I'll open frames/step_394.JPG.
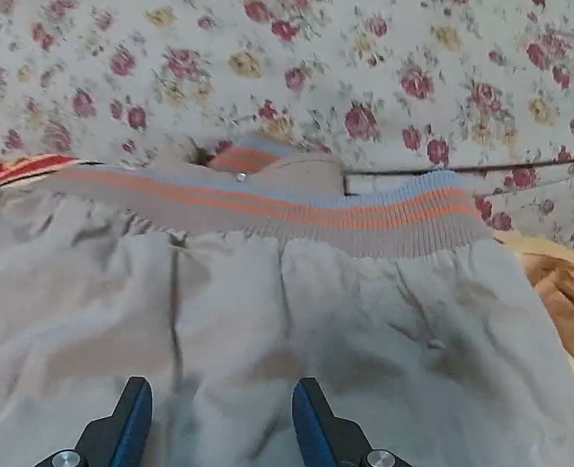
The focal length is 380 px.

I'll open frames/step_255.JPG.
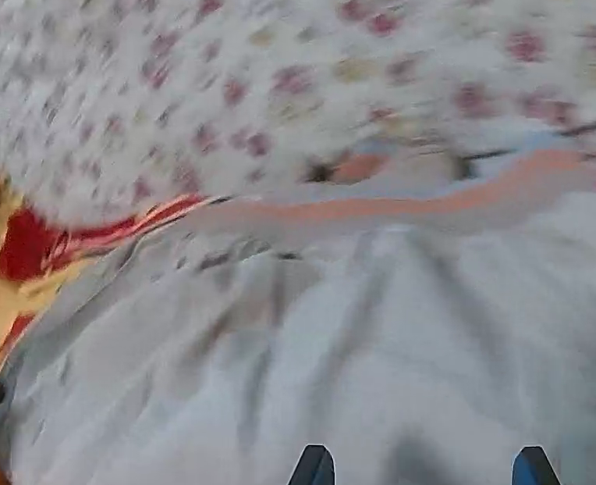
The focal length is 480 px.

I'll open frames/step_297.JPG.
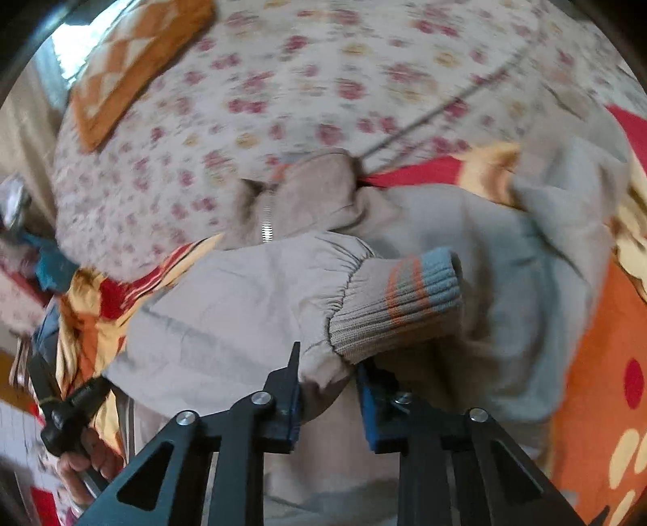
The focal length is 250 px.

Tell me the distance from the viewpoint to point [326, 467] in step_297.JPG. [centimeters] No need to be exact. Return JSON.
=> {"estimate_cm": 12}
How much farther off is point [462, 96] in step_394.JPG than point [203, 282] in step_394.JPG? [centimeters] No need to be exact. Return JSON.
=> {"estimate_cm": 10}
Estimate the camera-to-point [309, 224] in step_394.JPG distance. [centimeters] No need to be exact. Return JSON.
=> {"estimate_cm": 23}
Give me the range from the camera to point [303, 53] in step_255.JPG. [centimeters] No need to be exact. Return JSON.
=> {"estimate_cm": 40}
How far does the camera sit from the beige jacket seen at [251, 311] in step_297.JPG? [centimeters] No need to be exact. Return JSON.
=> {"estimate_cm": 15}
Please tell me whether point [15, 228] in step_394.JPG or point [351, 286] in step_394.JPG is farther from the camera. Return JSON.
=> {"estimate": "point [15, 228] in step_394.JPG"}
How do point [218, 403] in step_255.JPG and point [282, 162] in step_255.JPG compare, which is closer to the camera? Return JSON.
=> {"estimate": "point [218, 403] in step_255.JPG"}
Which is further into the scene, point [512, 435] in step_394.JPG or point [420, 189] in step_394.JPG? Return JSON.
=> {"estimate": "point [420, 189] in step_394.JPG"}
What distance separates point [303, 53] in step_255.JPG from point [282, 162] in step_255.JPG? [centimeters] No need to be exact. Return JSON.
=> {"estimate_cm": 10}
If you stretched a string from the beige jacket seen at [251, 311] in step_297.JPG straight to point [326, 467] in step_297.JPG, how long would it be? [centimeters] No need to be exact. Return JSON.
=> {"estimate_cm": 10}
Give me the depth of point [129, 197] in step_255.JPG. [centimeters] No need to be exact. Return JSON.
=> {"estimate_cm": 56}
